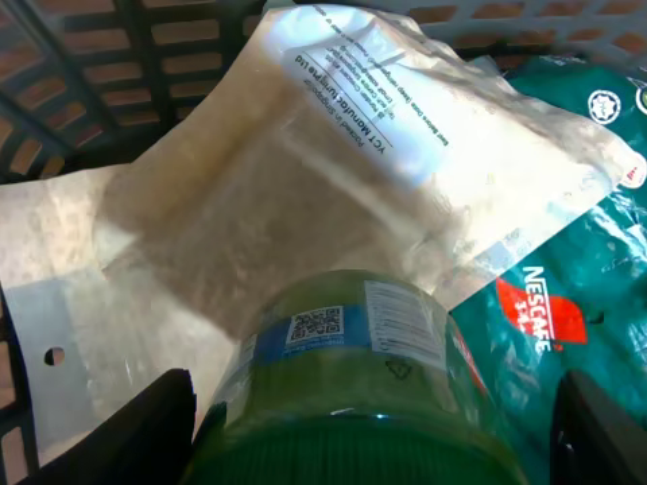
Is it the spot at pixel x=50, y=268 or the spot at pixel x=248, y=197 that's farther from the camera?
the spot at pixel x=50, y=268

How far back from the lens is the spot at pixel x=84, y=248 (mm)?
approximately 178 mm

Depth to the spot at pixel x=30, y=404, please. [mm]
approximately 174 mm

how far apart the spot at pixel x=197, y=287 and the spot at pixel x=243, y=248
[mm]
approximately 24 mm

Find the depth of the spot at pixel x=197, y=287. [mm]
approximately 162 mm

